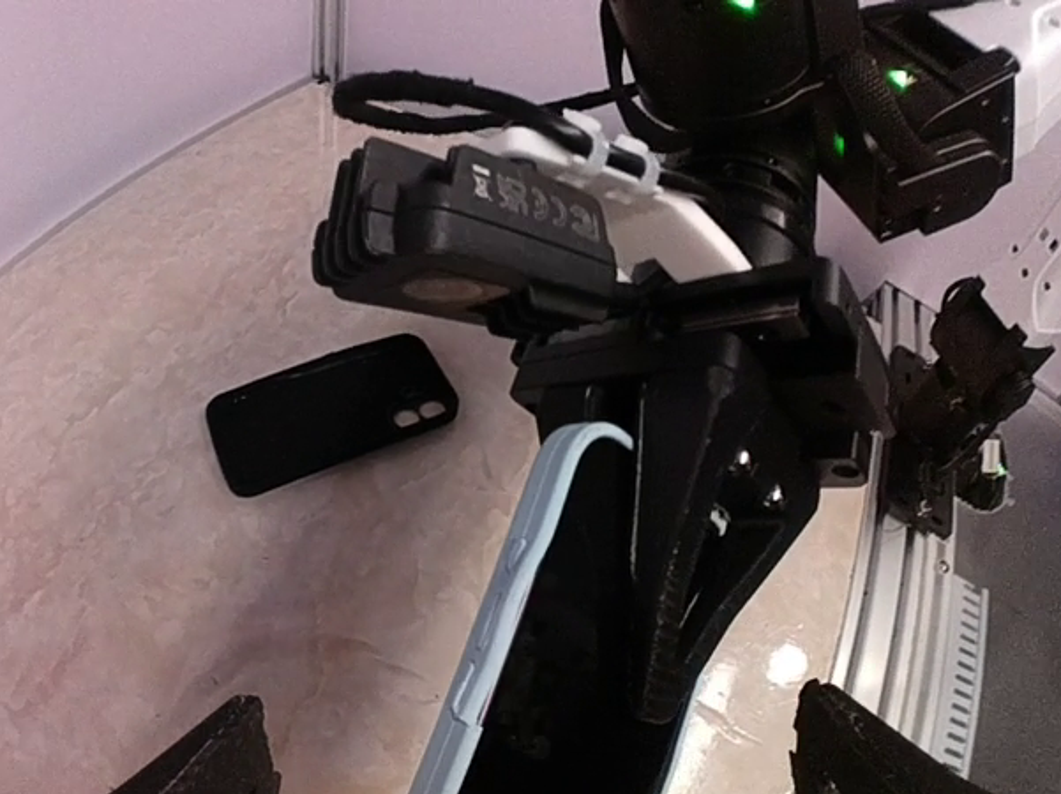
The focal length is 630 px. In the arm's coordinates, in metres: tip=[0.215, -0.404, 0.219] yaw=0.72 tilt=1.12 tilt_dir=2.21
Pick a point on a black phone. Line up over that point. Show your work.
Black phone: pixel (364, 397)
Spot straight below the gripper: (517, 748)
Offset right in the picture ≈ -0.070 m
Offset up in the picture ≈ 0.233 m
Picture right, in the arm's axes = (cos(yaw), sin(yaw)) = (cos(0.72), sin(0.72)) = (0.752, 0.659)
Picture up, in the arm's axes = (-sin(yaw), cos(yaw)) = (-0.659, 0.752)
Move = offset right × picture right + offset up × picture up = -0.070 × (0.752, 0.659) + 0.233 × (-0.659, 0.752) = (-0.206, 0.129) m
New position = tip + move = (0.215, -0.404) + (-0.206, 0.129) = (0.009, -0.275) m
Distance to move = √((-0.206)² + 0.129²) = 0.243 m
Already lined up (within 0.02 m)? 0.243 ≥ 0.02, so no
